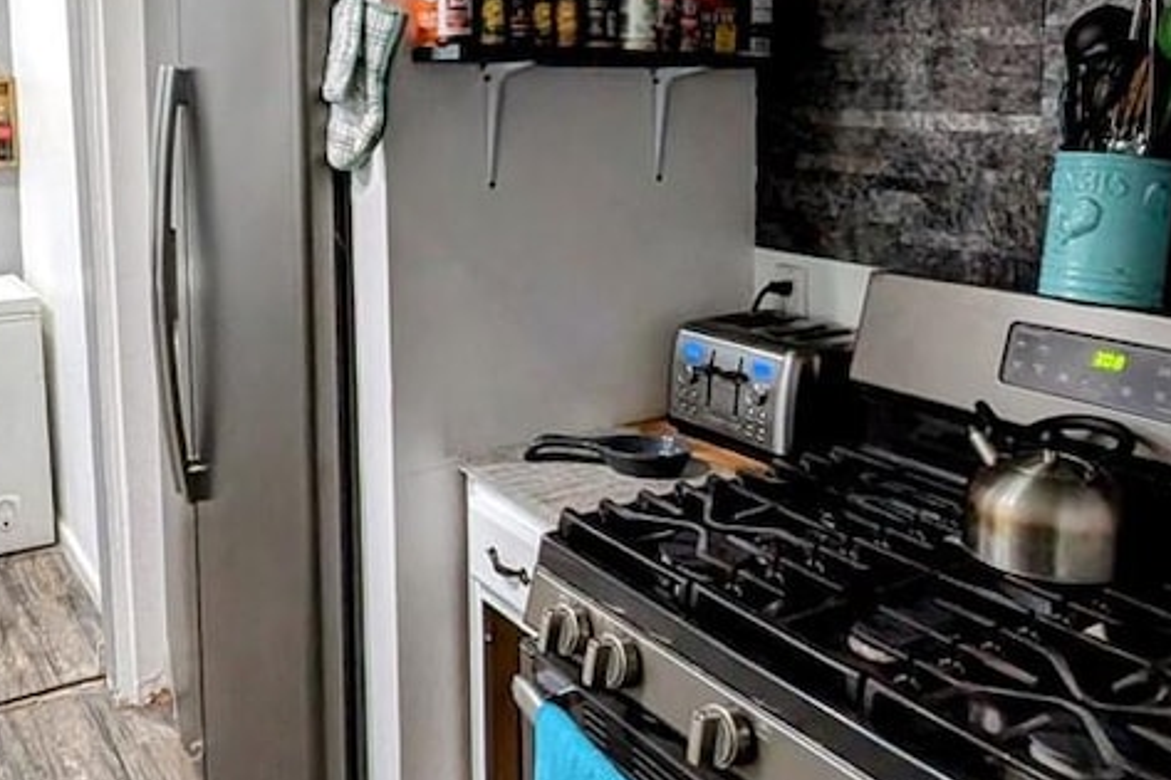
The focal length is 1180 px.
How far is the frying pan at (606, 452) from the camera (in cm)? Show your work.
Edge pixels: (530, 442), (689, 461)
True size ≈ 25.5 cm
Size in the image = √((689 − 530)² + (461 − 442)²) = 160 px
Depth = focal length × true size / size in the image = 1180 × 25.5 / 160 = 188.1 cm
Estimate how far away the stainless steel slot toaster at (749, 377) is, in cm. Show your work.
Edge pixels: (668, 381), (846, 381)
True size ≈ 29.0 cm
Size in the image = 846 − 668 = 178 px
Depth = focal length × true size / size in the image = 1180 × 29.0 / 178 = 192.2 cm
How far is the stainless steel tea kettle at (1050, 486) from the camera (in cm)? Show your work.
Edge pixels: (1064, 417), (1064, 591)
True size ≈ 19.2 cm
Size in the image = 591 − 417 = 174 px
Depth = focal length × true size / size in the image = 1180 × 19.2 / 174 = 130.2 cm
